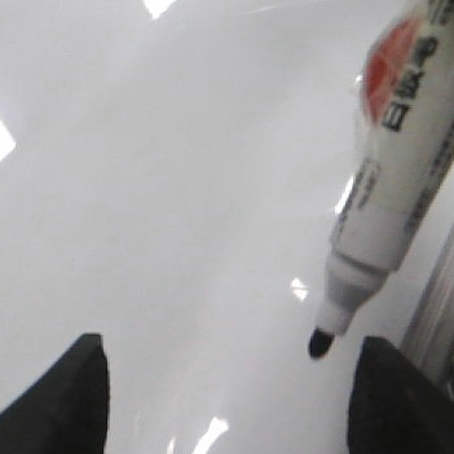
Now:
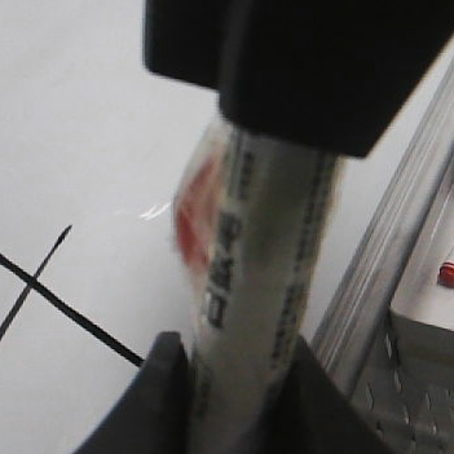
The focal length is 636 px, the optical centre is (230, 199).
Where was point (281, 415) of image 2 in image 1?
on the gripper
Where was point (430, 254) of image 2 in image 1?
out of view
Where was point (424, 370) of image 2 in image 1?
out of view
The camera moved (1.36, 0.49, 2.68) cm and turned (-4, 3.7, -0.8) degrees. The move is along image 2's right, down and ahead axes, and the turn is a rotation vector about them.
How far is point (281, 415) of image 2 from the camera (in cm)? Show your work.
Same point in image 1: it moves with the camera, so can't triangulate
Estimated depth ≈ 9.2 cm
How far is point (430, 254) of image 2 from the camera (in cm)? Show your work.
Same point in image 1: out of view, so can't triangulate
Estimated depth ≈ 47.5 cm
